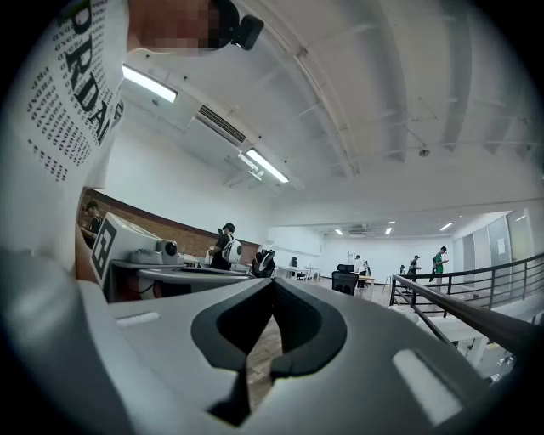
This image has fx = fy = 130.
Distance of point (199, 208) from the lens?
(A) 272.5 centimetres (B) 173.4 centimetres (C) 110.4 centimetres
A
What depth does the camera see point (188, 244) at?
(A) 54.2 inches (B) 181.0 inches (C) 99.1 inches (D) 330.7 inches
C
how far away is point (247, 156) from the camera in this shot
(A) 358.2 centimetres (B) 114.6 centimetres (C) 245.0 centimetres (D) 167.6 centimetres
C
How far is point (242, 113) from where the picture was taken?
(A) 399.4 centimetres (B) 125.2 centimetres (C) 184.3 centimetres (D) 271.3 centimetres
C
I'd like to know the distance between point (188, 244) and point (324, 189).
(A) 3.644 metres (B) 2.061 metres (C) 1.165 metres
A
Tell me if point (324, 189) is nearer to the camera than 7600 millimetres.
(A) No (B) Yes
B
